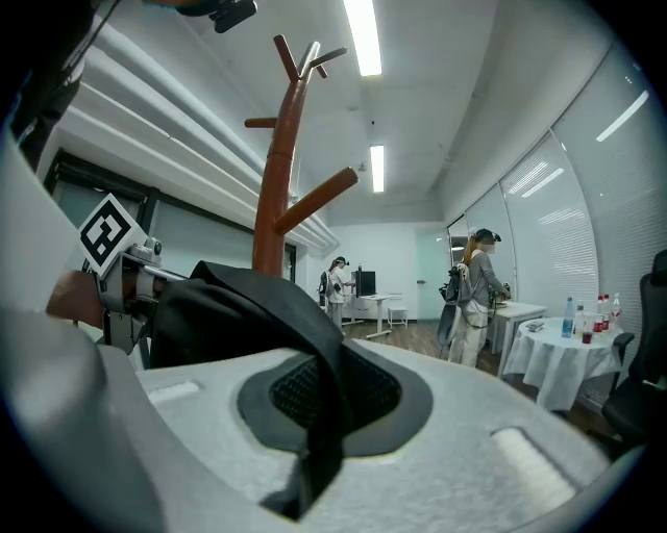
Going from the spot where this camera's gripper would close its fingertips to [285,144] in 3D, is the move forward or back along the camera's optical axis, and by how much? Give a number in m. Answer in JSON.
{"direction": "forward", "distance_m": 0.052}

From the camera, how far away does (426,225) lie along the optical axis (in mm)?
3810

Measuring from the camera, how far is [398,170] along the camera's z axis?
3.129 meters

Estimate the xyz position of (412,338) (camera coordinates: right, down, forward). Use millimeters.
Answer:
(1448, 1450, 2645)

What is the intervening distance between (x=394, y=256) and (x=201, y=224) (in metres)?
3.929

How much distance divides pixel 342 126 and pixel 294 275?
3.051 metres

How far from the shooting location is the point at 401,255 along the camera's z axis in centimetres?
387.0

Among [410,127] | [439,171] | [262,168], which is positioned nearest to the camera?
[262,168]

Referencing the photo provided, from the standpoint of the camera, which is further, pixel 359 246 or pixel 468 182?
pixel 359 246

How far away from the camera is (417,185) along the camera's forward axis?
3.655 metres

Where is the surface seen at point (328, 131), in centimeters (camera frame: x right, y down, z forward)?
(-11.9, -216.2, 214.1)

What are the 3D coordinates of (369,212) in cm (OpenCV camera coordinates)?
(94.4, -141.3, 426.5)

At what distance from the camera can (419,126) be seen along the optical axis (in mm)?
1943

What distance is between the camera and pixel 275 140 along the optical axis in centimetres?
15.9

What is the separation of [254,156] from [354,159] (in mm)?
2384

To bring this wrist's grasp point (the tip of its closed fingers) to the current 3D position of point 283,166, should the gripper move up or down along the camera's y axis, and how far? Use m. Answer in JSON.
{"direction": "up", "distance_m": 0.164}

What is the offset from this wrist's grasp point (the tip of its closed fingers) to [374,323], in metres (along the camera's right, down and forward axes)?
(0.987, 1.484, 3.667)

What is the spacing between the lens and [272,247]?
0.146 meters

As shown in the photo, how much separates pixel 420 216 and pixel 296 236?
3298 mm

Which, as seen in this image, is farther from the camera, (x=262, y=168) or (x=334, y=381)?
(x=262, y=168)

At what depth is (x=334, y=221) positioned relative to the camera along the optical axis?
14.818 feet

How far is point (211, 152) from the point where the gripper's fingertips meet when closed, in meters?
1.550

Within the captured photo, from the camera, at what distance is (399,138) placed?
89.47 inches

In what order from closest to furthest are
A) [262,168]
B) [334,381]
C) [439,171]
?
[334,381] → [262,168] → [439,171]

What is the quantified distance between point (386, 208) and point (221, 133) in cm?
409.6

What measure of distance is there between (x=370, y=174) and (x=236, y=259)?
3.241 m
